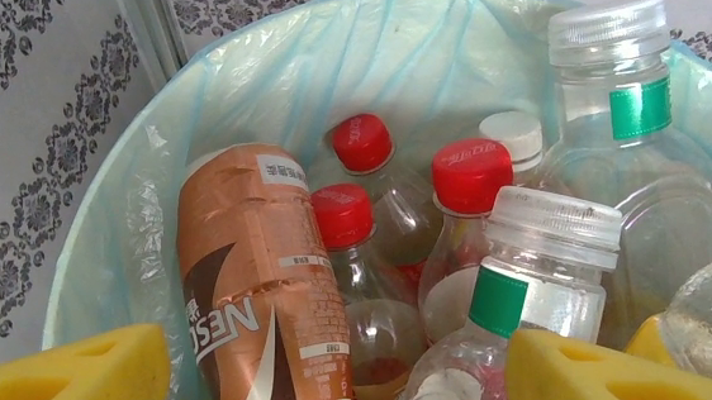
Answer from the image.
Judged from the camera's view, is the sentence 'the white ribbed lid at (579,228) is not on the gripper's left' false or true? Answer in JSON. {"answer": "true"}
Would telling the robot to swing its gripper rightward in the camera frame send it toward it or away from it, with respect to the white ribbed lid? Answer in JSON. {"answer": "toward it"}
